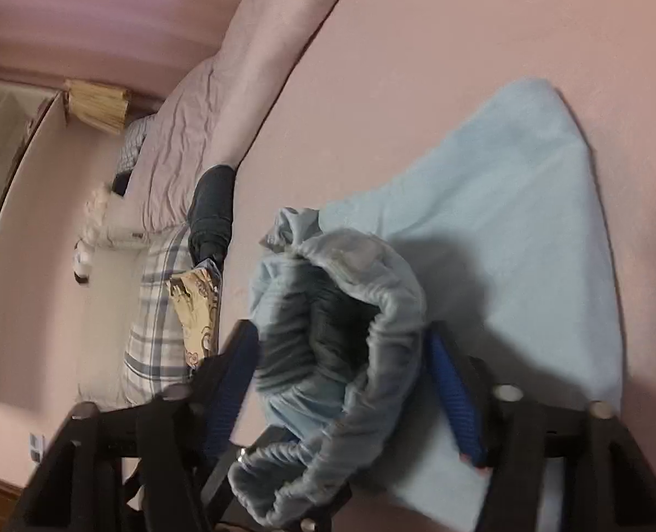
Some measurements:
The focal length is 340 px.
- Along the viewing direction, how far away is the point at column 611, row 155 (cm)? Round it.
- Approximately 9 cm
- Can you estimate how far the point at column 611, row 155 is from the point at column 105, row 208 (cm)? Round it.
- Approximately 175 cm
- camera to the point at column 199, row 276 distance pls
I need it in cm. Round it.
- Approximately 73 cm
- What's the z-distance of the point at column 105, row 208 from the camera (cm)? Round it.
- Approximately 135 cm
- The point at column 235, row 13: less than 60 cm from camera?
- No
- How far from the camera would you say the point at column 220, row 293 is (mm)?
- Approximately 738 mm
